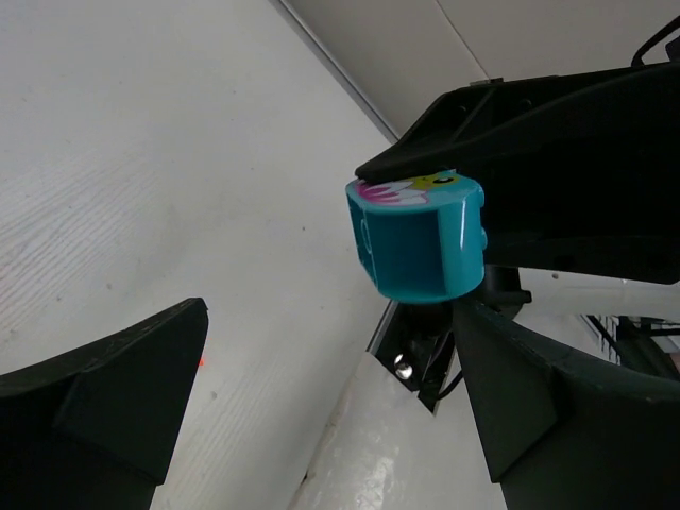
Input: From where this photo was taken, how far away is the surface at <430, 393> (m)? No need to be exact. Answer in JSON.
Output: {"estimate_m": 0.52}
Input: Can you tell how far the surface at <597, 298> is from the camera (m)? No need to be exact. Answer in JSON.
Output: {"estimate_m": 0.42}
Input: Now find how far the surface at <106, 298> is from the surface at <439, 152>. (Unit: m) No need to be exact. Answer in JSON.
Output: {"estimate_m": 0.29}
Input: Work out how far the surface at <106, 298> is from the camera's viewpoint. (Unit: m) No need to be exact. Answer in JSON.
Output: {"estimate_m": 0.33}
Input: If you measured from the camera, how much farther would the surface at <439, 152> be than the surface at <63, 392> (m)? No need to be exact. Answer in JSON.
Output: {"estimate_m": 0.08}
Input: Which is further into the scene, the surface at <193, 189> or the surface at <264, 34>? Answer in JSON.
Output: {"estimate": "surface at <264, 34>"}
